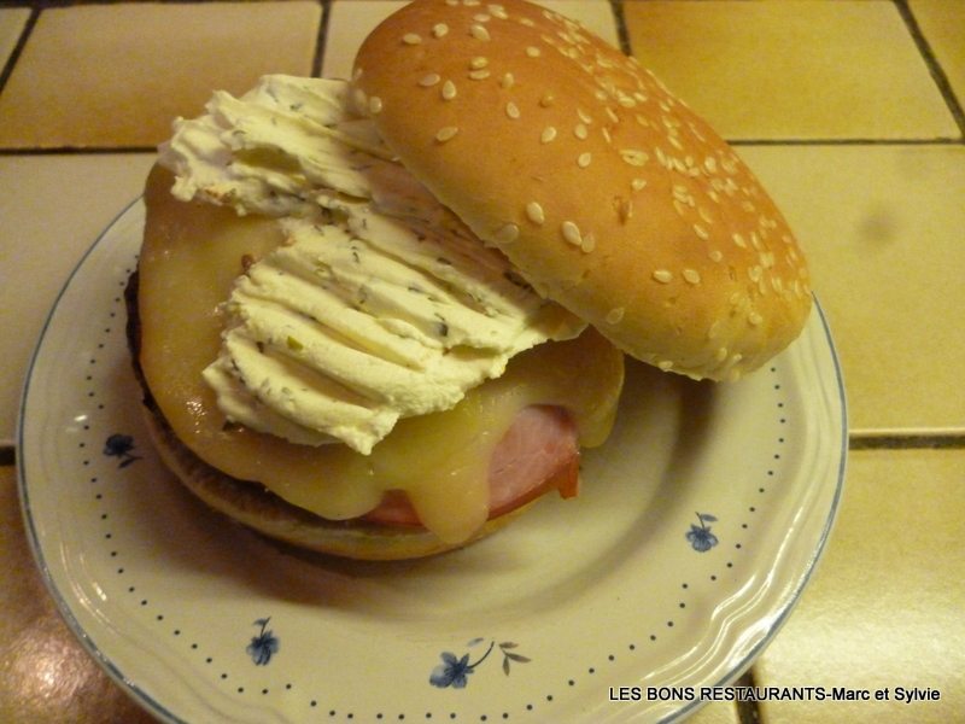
**Question:** What's the distance from my viewpoint to the bun bottom located at (294,518)? [mm]
**Answer:** 243mm

**Question:** Now determine: pixel (927,344) or the melted cheese located at (338,472), which is farther from the camera?
**Answer:** pixel (927,344)

**Question:** Which is further into the scene, pixel (305,568) or pixel (332,268)?
**Answer:** pixel (305,568)

**Question:** the depth at the ham slice located at (514,466)? [mm]
**Answer:** 250mm

